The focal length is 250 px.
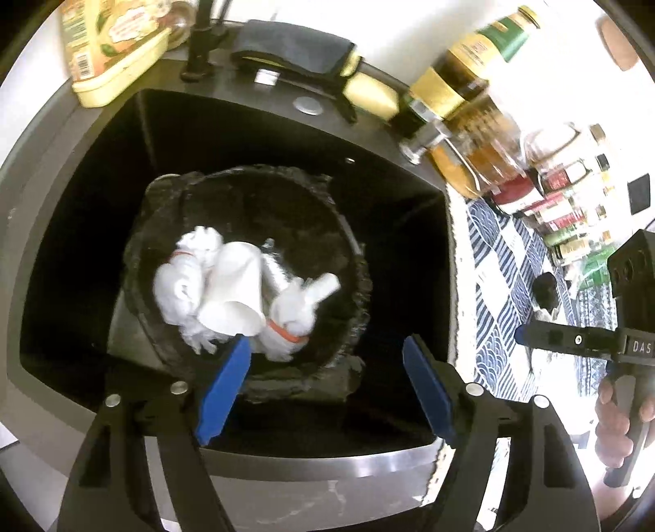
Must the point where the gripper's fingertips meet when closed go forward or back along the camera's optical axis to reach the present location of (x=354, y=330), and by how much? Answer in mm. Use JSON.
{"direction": "forward", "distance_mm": 119}

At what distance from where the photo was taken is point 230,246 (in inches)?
10.62

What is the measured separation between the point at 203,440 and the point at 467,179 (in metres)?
0.364

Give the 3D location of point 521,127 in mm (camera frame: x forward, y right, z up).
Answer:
(198, 231, 176)

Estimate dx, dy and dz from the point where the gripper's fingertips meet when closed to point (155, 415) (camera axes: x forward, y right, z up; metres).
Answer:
(-0.074, -0.054, -0.010)

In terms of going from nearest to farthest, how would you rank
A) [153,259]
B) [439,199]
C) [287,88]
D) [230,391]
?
1. [230,391]
2. [153,259]
3. [287,88]
4. [439,199]

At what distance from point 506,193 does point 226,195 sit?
40.8 cm

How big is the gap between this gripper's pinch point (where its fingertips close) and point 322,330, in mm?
145

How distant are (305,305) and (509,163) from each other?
0.995 feet

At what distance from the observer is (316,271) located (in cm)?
31.9

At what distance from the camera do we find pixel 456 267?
0.870 feet

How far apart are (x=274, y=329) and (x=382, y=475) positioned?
0.188m

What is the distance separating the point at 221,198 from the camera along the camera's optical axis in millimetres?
275

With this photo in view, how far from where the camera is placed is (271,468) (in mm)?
141

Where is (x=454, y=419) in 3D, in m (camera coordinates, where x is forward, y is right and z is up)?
(0.063, 0.040, -0.046)

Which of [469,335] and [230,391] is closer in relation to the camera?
[230,391]

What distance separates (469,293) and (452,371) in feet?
0.710

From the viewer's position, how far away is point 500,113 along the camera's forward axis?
0.199m

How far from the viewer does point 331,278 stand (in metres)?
0.266

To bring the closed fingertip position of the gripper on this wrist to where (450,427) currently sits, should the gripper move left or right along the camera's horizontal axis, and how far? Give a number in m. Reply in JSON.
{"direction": "right", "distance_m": 0.038}

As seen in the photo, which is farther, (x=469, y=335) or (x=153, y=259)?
(x=469, y=335)

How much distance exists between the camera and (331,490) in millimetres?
152

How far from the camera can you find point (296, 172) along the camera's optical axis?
0.272m

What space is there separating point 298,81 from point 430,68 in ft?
0.532

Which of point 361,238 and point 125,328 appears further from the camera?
point 361,238

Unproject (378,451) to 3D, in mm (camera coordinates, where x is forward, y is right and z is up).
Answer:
(178, 43, -155)

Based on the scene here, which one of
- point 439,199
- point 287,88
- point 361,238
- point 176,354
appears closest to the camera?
point 176,354
